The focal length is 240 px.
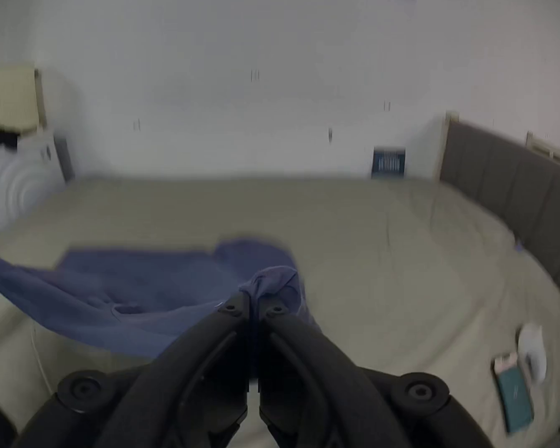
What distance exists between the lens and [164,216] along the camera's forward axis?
2.373 ft

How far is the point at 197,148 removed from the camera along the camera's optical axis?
1.070m

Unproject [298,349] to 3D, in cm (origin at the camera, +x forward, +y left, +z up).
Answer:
(7.1, -0.7, -4.1)

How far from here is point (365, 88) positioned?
0.913m

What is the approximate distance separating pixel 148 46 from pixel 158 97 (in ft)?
0.901

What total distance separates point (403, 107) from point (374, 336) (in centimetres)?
102.7

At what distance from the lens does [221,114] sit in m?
0.985

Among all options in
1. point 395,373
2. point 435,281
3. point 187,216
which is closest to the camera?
point 395,373

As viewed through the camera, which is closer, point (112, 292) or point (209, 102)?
point (112, 292)

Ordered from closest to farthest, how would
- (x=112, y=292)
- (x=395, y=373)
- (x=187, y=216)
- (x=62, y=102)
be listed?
1. (x=395, y=373)
2. (x=112, y=292)
3. (x=187, y=216)
4. (x=62, y=102)

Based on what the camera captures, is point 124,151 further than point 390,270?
Yes

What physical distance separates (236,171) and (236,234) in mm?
567

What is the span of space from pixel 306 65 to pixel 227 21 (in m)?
0.410

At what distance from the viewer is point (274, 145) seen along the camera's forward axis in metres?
1.061

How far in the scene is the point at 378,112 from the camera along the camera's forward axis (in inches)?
38.06

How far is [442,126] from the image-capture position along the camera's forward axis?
3.173 ft

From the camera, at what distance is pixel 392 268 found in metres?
0.525

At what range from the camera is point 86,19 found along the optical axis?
0.649 meters

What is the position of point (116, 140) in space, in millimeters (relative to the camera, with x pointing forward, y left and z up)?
(1043, 904, 444)

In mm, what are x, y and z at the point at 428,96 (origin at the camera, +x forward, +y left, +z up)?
(906, -747, 590)

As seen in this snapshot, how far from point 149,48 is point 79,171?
93.3 centimetres

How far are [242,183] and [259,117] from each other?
1.034 ft

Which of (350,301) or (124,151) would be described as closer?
(350,301)
